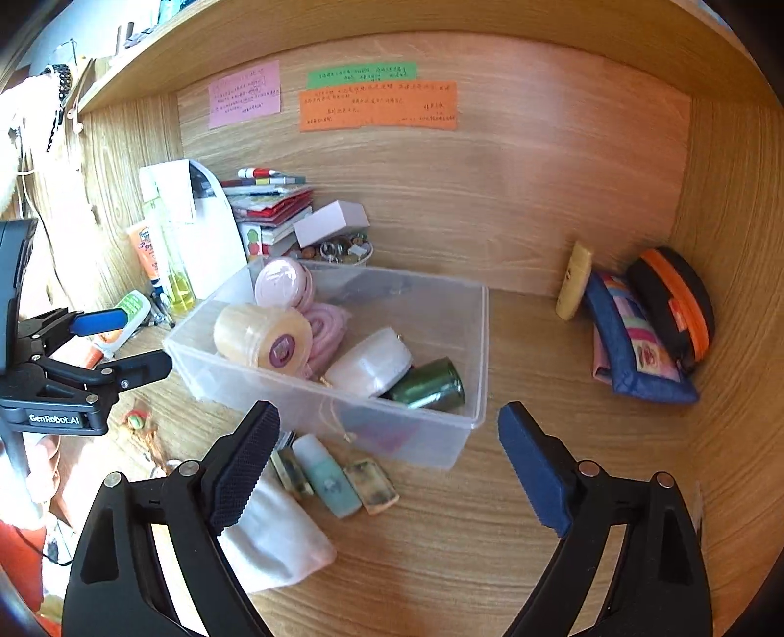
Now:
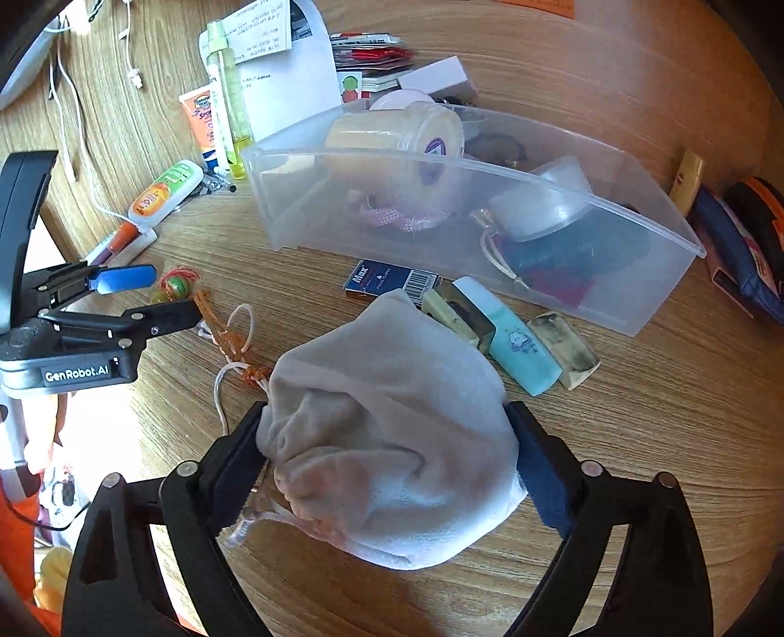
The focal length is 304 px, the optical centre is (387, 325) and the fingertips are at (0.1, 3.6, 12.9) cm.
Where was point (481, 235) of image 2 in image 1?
[321, 403]
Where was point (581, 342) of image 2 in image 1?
[383, 482]
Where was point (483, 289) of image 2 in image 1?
[317, 445]
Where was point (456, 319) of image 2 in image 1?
[284, 473]
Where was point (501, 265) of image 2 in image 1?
[333, 425]
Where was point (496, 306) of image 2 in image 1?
[321, 459]
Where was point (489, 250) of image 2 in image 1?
[325, 414]
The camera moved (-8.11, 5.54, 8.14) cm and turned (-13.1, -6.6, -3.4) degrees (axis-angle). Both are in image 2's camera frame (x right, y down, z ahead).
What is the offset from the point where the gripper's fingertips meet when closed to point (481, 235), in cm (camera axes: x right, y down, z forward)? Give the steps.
Match in image 1: (321, 403)
Lens distortion: too large to triangulate
Estimated depth ≈ 13.8 cm
Right of the camera ≈ 4.6 cm
Down from the camera ≈ -4.4 cm
From the fingertips = (right, down, depth) - fingertips = (4.6, -4.4, 13.8) - (0.1, 3.6, 12.9) = (4.5, -8.0, 0.9) cm
Is that point where the fingertips would close? no
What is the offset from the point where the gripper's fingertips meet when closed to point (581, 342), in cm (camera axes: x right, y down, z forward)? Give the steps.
Match in image 1: (383, 482)
Lens distortion: too large to triangulate
Estimated depth ≈ 12.8 cm
Right of the camera ≈ 9.6 cm
Down from the camera ≈ 0.8 cm
From the fingertips = (right, down, depth) - fingertips = (9.6, 0.8, 12.8) - (0.1, 3.6, 12.9) = (9.5, -2.8, -0.1) cm
Is that point where the fingertips would close? no
